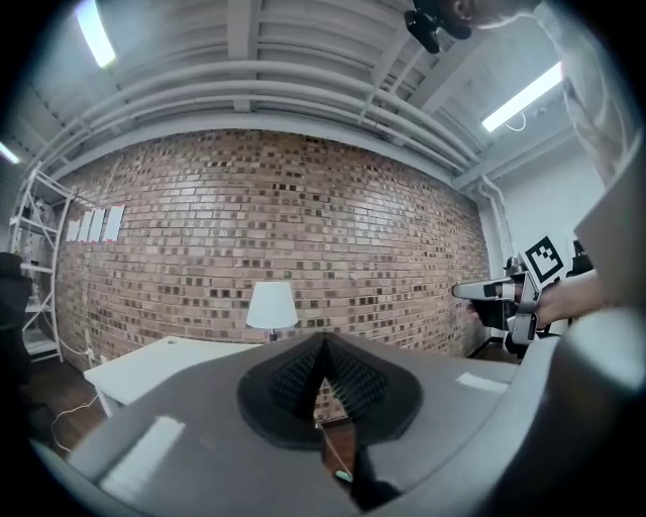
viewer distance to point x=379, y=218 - 1177 millimeters
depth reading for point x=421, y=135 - 1151 millimeters
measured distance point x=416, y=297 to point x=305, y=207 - 1153 millimeters
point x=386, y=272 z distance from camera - 1107 millimeters
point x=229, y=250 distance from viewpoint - 841 millimeters
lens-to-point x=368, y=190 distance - 1205 millimeters
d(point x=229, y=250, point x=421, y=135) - 2022 millimeters
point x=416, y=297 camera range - 1153 millimeters
